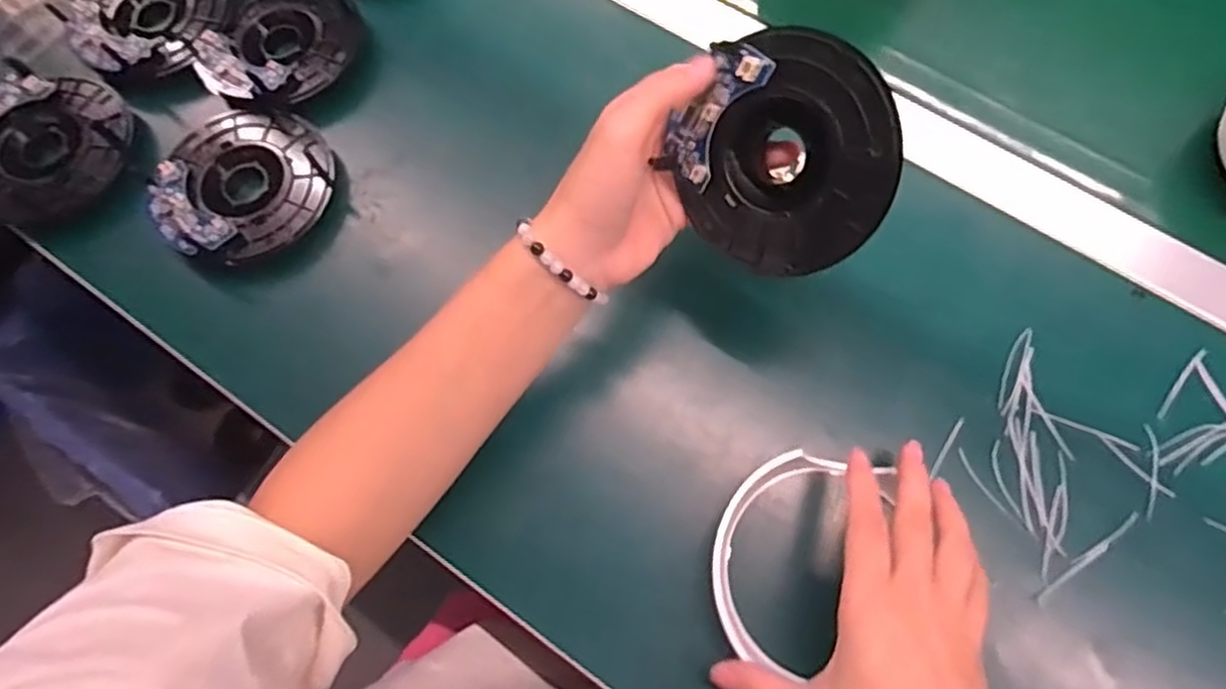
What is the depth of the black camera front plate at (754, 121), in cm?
30.5
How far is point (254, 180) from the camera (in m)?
0.408
